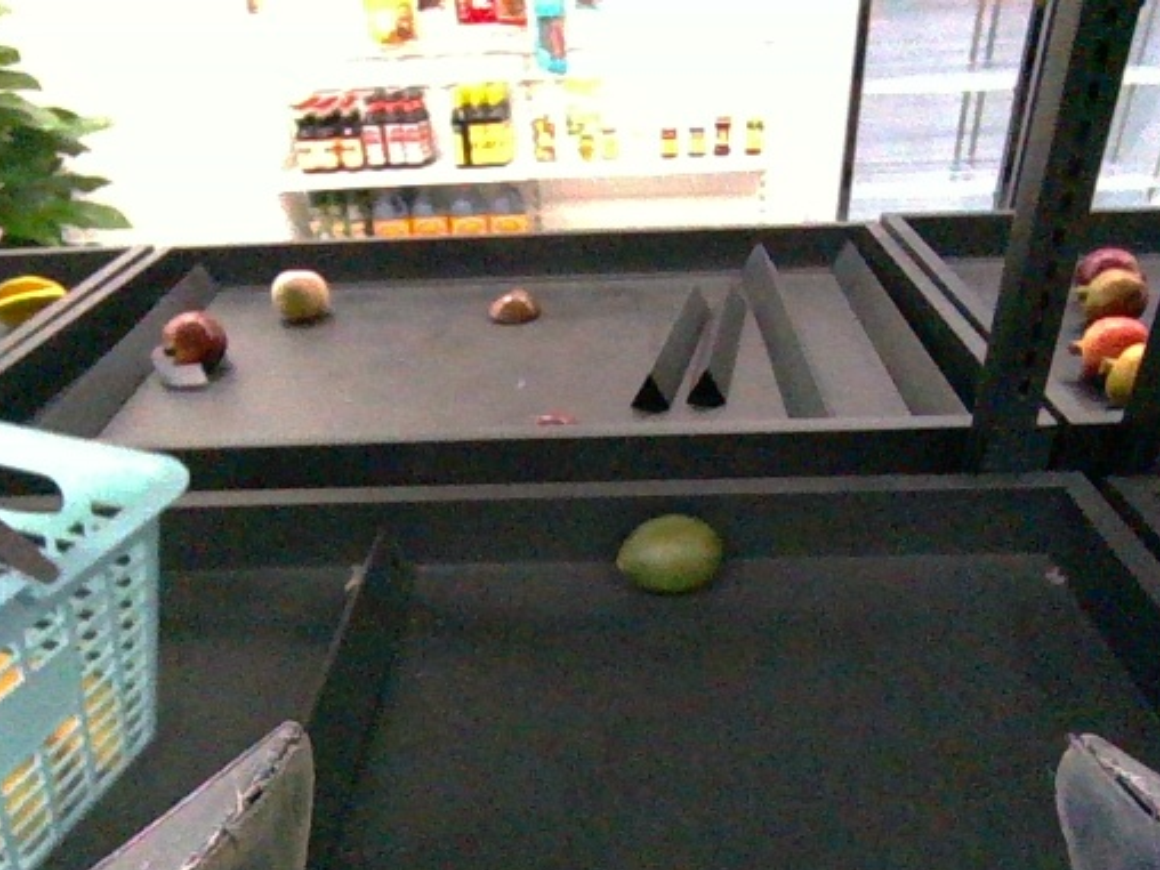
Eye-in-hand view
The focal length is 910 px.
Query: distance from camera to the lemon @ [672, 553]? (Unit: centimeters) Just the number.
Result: 78
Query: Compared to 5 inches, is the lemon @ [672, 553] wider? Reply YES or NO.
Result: NO
